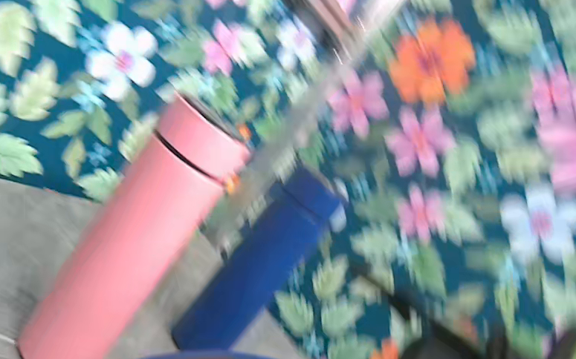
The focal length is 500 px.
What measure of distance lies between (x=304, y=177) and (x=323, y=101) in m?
0.39

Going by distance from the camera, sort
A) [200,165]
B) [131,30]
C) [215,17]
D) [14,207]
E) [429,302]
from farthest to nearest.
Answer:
[429,302]
[215,17]
[131,30]
[14,207]
[200,165]

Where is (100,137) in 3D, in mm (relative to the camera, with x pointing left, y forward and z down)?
(244, 617, -50)

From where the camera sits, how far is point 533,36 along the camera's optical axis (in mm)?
746

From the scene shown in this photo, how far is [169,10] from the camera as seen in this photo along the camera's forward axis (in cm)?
58.9

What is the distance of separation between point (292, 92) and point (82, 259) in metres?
0.55

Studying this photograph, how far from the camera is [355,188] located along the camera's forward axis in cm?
82.0

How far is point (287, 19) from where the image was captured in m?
0.73

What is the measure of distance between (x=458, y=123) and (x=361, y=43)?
200 millimetres

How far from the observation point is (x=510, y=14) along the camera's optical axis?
76.6 centimetres

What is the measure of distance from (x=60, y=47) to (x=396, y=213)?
1.701 feet

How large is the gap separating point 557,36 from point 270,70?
1.286ft

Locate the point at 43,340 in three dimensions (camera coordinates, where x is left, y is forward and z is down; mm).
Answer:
(178, 339, 110)

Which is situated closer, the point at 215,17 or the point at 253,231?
the point at 253,231

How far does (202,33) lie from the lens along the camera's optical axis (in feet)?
2.10

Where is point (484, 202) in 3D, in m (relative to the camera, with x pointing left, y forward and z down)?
(-0.264, 0.732, 0.032)

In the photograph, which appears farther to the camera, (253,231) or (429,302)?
(429,302)

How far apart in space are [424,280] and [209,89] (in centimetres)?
40.0

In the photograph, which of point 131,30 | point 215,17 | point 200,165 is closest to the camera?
point 200,165

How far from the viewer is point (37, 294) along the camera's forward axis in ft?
1.36

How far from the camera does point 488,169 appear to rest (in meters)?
0.74

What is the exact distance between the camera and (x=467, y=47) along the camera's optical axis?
784 millimetres

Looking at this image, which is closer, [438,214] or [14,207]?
[14,207]
